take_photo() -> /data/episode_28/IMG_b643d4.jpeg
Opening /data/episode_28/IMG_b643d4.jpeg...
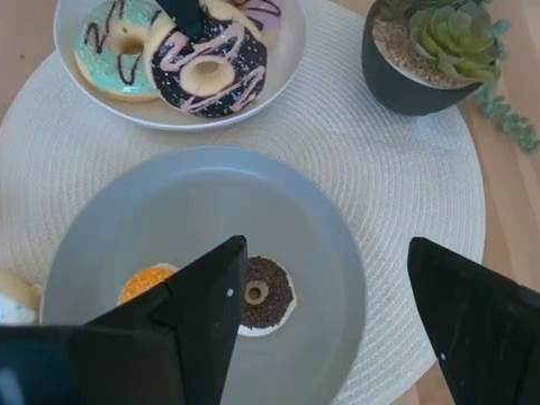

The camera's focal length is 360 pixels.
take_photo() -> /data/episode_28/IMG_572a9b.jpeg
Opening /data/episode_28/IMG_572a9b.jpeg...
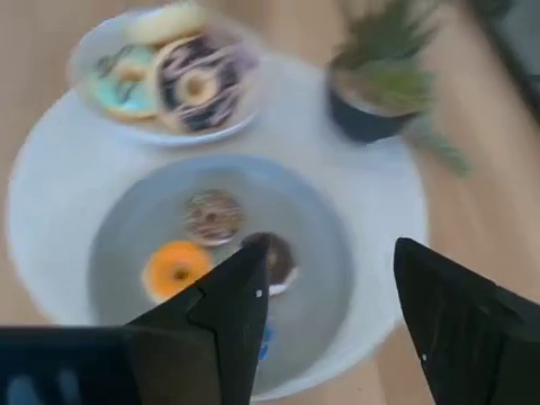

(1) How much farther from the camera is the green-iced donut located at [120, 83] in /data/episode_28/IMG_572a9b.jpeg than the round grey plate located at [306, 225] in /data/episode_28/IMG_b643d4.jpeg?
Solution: 6.2 centimetres
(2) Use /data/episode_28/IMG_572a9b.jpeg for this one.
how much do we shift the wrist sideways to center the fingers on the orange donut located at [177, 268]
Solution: left by 9.4 centimetres
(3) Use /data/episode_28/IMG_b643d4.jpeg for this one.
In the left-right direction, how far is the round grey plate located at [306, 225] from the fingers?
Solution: left by 0.3 centimetres
